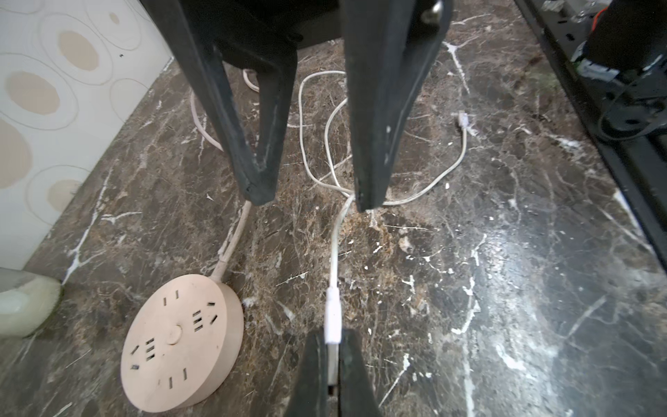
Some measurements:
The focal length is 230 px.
1. Fingertips to the white plug at (333, 314), what's the distance? Answer in metres.
0.012
